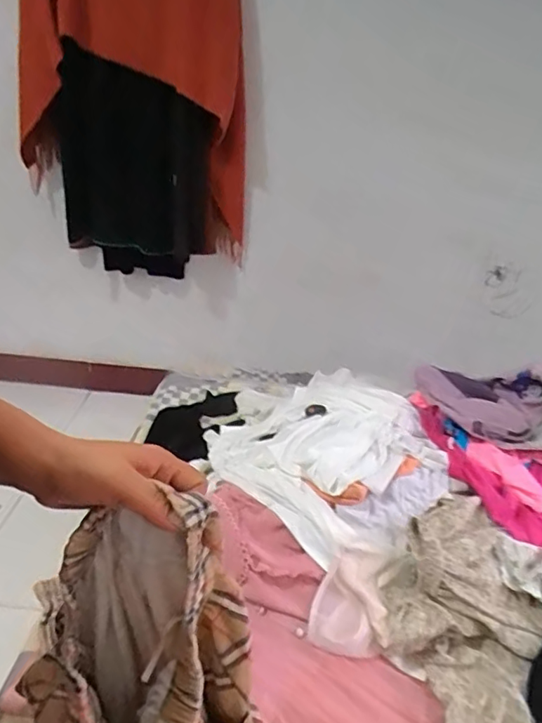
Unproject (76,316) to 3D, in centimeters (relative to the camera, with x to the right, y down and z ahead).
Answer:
(-68.7, -15.7, 193.1)

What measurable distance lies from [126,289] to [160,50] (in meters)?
0.766

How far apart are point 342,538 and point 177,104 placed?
1.251 meters

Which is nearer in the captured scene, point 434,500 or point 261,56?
point 434,500

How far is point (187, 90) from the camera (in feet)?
4.905

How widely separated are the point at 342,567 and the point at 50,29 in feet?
4.966

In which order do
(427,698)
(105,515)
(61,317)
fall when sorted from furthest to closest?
(61,317) → (427,698) → (105,515)

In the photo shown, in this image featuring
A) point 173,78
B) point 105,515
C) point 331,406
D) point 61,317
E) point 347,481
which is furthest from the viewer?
point 61,317

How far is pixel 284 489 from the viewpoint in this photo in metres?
0.864

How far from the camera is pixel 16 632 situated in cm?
126.3

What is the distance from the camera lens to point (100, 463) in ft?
1.210

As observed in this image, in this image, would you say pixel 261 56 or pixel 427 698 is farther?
pixel 261 56

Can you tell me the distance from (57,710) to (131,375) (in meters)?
1.608

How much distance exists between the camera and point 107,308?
1913 millimetres

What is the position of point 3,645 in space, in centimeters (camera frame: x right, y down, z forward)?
(-60.4, 64.1, 123.6)

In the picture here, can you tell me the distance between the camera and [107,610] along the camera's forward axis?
1.427 feet

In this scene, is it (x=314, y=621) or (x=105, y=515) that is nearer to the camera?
(x=105, y=515)

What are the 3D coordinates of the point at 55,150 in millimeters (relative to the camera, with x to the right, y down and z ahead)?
(-647, -632, 1642)

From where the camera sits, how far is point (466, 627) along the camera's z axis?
2.435ft

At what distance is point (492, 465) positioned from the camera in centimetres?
103.4

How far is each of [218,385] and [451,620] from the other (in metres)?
0.810

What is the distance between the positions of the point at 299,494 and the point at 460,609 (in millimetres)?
271

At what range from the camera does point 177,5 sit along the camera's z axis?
54.22 inches
